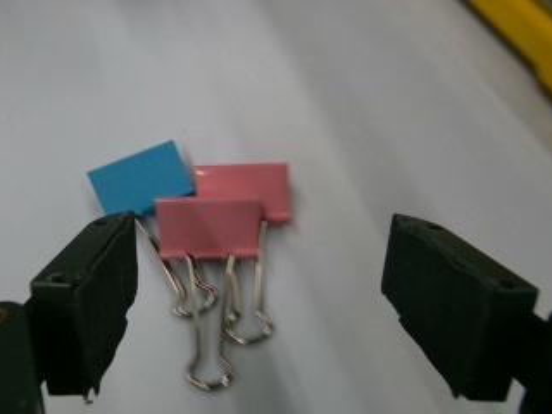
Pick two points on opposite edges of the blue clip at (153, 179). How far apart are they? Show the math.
Physical size ≈ 4.1 cm
Endpoints: (99, 200), (186, 167)
Size in pixels = sqrt((186 - 99)^2 + (200 - 167)^2) = 93 px
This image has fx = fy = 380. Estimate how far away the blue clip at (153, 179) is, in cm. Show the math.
Distance = focal length * physical size / size in pixels = 380 * 4.1 / 93 = 16.8 cm
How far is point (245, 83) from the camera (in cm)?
21.5
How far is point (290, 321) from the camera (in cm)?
15.6
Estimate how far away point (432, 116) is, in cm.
20.1
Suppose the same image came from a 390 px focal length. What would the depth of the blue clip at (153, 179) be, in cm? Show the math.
Distance = focal length * physical size / size in pixels = 390 * 4.1 / 93 = 17.2 cm
